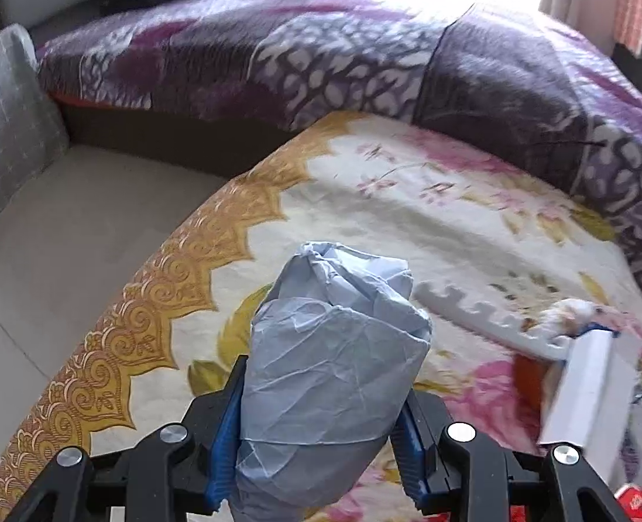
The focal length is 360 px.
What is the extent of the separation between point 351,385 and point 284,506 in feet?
0.132

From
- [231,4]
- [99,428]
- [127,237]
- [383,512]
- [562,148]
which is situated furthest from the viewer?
[231,4]

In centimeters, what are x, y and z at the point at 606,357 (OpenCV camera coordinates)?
(21.3, 6.8, 19.9)

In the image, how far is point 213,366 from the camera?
0.869 feet

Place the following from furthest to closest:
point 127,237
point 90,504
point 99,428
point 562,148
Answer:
point 127,237 → point 562,148 → point 99,428 → point 90,504

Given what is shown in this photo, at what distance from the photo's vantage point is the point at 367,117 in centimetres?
50.8

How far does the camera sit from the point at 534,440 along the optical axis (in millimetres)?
221

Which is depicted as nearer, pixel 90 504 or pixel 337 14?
pixel 90 504

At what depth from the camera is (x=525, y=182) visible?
0.415 meters

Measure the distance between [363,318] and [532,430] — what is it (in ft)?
0.794

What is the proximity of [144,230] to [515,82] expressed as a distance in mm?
773

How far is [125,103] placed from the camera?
71.4 cm

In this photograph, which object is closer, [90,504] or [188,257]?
[90,504]

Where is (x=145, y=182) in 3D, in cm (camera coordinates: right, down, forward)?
(-45.6, -20.9, 84.7)

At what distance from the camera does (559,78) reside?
1.569 feet

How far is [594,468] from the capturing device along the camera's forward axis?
157 mm

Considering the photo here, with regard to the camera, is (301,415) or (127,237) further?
(127,237)

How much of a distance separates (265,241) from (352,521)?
0.255 metres

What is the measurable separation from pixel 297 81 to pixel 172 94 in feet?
0.961

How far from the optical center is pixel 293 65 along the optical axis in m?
0.527

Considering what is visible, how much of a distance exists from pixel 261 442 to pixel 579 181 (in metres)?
0.545

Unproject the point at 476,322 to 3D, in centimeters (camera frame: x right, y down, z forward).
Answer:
(11.7, 4.5, 25.1)

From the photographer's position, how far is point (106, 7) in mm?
1061
